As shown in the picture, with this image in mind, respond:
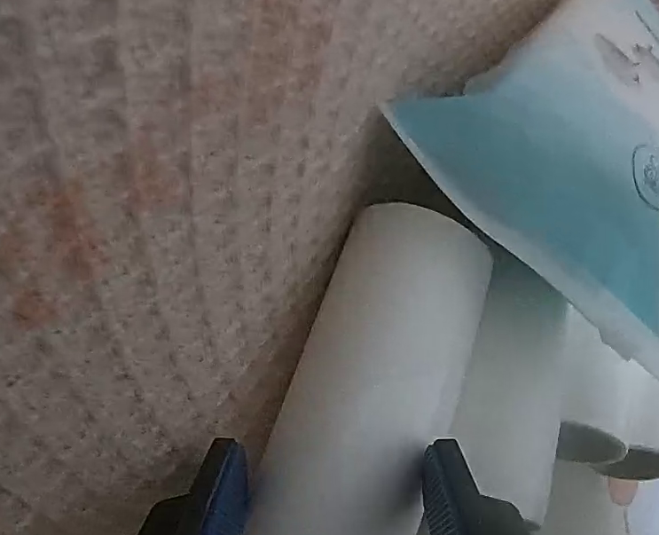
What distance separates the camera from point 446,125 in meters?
0.121

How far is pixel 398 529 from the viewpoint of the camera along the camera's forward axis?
0.360 feet

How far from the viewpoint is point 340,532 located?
0.344 ft

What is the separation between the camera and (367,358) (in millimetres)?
120

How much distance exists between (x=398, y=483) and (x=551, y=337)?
2.49 inches

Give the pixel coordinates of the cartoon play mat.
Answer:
(1, 169)

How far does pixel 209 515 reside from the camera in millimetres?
87

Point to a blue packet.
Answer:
(568, 196)

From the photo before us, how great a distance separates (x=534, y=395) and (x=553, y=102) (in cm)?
7.8

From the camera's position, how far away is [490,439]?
131 mm

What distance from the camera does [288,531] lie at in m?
0.106

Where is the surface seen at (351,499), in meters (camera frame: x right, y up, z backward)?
(0.004, -0.048, -0.108)

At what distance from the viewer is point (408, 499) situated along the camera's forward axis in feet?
0.371

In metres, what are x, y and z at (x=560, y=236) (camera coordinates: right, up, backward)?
(0.054, 0.008, -0.121)

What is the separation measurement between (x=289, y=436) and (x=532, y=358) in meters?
0.069
